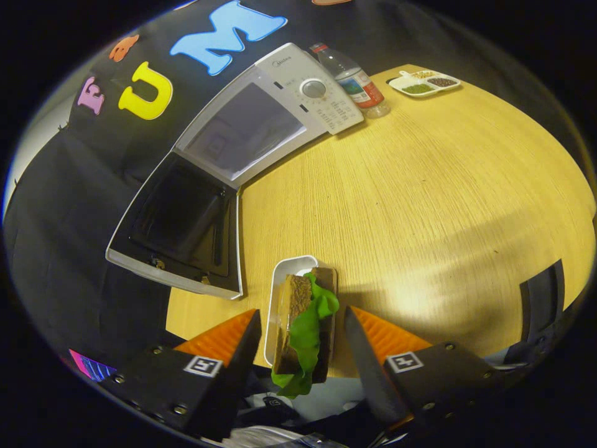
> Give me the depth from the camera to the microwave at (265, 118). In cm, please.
35 centimeters or so.
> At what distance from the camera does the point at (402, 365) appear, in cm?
Roughly 6 centimeters from the viewpoint.
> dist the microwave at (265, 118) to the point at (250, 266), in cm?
I get 34 centimeters.
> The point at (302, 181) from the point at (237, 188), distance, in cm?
My estimate is 22 centimeters.
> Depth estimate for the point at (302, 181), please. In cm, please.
Looks like 38 centimeters.
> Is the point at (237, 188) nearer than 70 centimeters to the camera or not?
Yes
